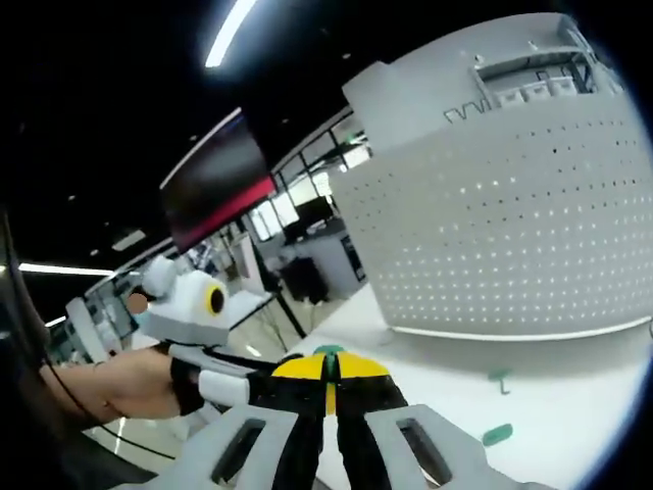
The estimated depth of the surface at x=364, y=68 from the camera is 212.6 cm.
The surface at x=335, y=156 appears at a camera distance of 390.4 cm.
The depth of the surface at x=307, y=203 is 306.9 cm.
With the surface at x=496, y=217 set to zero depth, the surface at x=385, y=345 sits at 21.7 cm.
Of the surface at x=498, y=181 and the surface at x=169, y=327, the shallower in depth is the surface at x=169, y=327.
